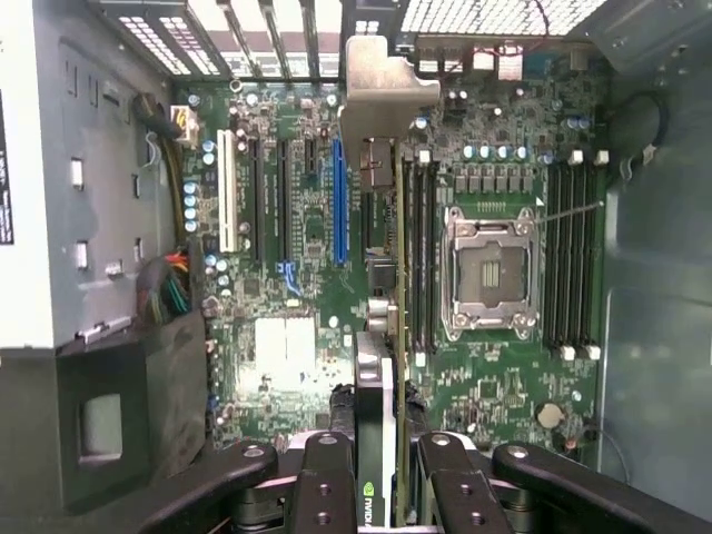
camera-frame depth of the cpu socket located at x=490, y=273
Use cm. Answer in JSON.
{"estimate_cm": 33.6}
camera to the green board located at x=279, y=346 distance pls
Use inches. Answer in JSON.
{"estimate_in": 13.0}
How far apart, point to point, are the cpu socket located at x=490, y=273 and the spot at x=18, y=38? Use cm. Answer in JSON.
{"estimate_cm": 30.3}
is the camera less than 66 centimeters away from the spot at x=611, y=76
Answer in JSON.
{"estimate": true}
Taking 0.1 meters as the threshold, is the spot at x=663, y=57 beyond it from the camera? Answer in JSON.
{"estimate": true}
